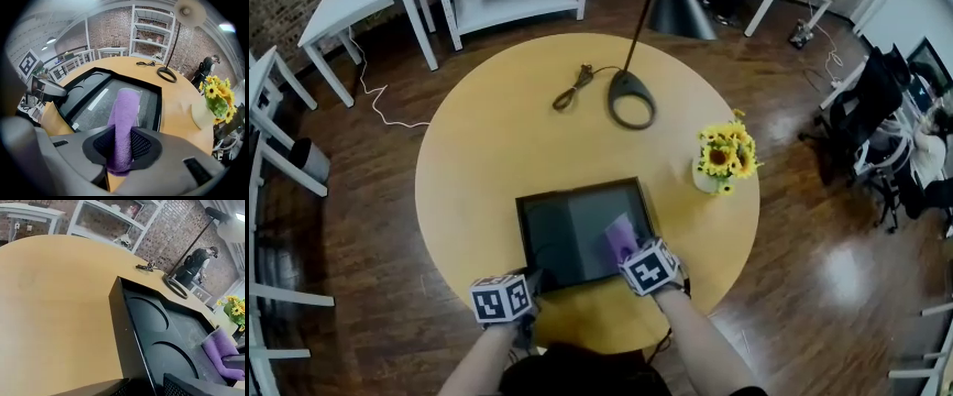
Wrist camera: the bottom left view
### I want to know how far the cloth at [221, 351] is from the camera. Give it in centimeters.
Looks like 16.2 cm.

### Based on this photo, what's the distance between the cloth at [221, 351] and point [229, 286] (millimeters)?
~5577 mm

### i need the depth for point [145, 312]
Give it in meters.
Somewhere near 0.178 m.

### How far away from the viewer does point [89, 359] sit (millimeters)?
Approximately 117 mm.

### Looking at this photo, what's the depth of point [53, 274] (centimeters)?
It's about 22.0 cm away.

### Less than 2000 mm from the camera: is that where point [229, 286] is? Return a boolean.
False

